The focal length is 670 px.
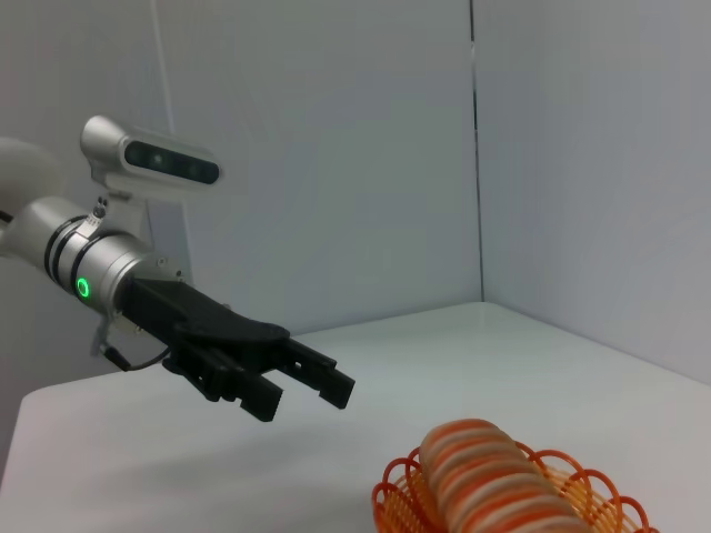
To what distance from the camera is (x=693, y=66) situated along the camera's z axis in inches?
22.77

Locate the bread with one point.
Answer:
[500,491]

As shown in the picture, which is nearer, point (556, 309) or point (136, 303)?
point (136, 303)

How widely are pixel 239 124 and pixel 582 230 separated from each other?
0.42m

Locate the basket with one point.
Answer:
(394, 505)

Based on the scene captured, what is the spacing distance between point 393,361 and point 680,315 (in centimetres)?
29.9

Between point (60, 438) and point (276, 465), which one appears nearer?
point (276, 465)

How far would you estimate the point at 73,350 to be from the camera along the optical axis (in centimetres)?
100.3

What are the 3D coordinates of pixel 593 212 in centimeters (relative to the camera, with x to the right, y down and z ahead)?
(24.9, -6.0, 73.0)

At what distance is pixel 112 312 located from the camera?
17.00 inches

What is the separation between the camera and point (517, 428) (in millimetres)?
578

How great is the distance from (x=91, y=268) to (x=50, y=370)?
2.099ft

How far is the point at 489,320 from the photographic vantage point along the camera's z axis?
2.917ft

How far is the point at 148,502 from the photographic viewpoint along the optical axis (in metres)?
0.51

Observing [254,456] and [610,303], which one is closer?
[254,456]

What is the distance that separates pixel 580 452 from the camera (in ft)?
1.74

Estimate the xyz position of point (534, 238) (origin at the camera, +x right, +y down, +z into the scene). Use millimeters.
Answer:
(215, -38, 843)

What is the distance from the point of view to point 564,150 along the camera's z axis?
76.0 cm

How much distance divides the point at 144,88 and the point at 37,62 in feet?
0.48
